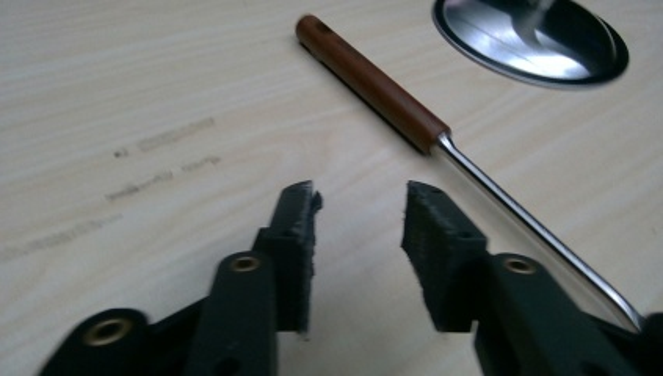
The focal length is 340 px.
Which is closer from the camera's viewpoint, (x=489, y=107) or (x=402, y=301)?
(x=402, y=301)

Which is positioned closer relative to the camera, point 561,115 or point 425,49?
point 561,115

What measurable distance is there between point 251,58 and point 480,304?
196 mm

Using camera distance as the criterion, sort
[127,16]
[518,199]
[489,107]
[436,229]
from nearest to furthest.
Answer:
[436,229] < [518,199] < [489,107] < [127,16]

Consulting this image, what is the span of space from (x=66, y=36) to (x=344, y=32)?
0.180 metres

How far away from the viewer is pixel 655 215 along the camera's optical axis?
0.557 ft

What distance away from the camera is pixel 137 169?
0.159 meters

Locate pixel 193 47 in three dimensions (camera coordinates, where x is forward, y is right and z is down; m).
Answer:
(0.217, -0.088, -0.090)

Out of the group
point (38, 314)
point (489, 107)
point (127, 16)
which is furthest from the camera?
point (127, 16)

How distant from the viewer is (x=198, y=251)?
13.9 centimetres

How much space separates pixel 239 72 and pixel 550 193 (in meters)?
0.186

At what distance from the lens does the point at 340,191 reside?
0.530 feet

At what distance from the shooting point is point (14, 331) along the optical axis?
0.384 ft

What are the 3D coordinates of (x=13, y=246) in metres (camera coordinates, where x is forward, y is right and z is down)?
(0.134, -0.126, 0.023)

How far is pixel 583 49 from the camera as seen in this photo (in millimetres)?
248

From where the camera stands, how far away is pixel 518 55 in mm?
238

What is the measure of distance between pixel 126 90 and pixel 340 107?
121mm

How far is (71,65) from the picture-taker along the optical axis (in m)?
0.198

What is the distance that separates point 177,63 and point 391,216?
159mm

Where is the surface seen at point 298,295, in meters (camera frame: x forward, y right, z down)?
(0.076, -0.007, 0.024)

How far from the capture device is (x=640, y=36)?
27.4cm

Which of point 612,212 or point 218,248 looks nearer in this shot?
point 218,248

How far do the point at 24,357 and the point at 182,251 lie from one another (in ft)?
0.190
